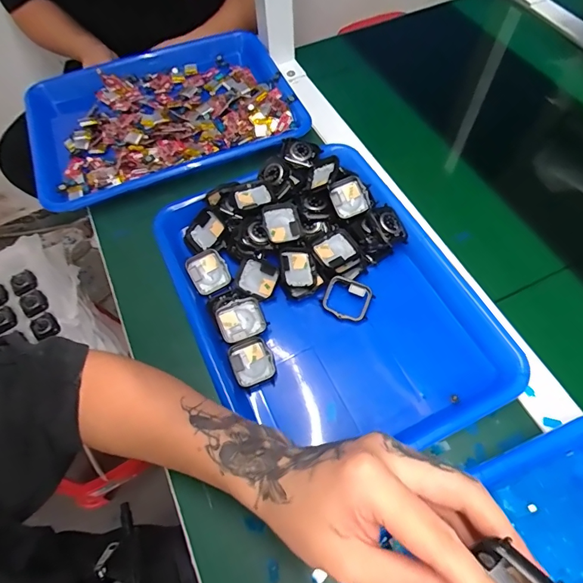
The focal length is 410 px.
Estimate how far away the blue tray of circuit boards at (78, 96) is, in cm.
56.2
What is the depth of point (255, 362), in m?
0.376
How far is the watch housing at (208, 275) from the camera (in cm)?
42.9
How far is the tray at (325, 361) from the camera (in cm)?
41.0
